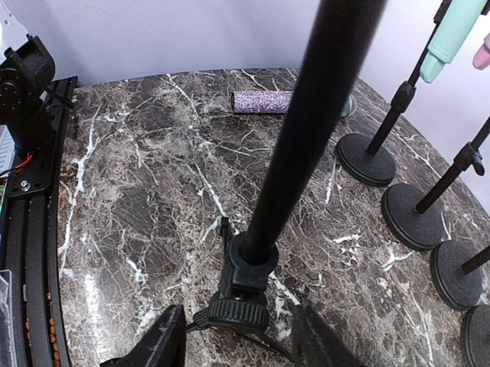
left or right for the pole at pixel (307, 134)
right
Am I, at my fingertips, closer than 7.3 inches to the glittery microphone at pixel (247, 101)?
no
